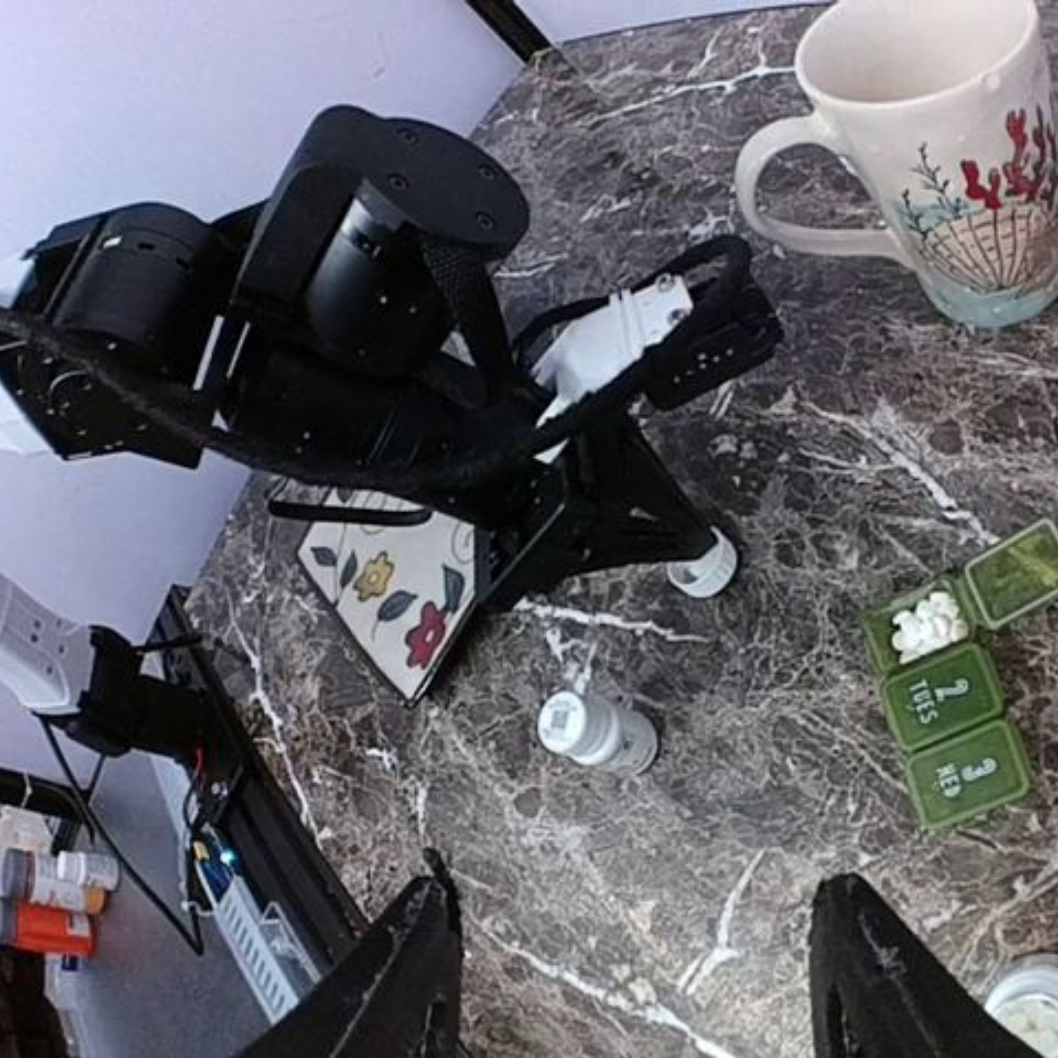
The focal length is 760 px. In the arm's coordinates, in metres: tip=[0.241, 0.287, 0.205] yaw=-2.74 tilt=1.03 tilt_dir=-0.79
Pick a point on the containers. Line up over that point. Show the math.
Containers: pixel (951, 706)
Spot straight below the gripper: (921, 882)
Error right in the image: about 0.021 m
Error up in the image: about 0.060 m
Image right, in the arm's axes = (cos(yaw), sin(yaw)) = (cos(-2.74), sin(-2.74)) = (-0.920, -0.391)
Image up, in the arm's axes = (-sin(yaw), cos(yaw)) = (0.391, -0.920)
Move = error right * image right + error up * image up = 0.021 * (-0.920, -0.391) + 0.060 * (0.391, -0.920) = (0.004, -0.063) m
New position = tip + move = (0.241, 0.287) + (0.004, -0.063) = (0.245, 0.224) m
Length of the move = sqrt(0.004^2 + (-0.063)^2) = 0.063 m
Already lined up (within 0.02 m)? 0.063 >= 0.02, so no
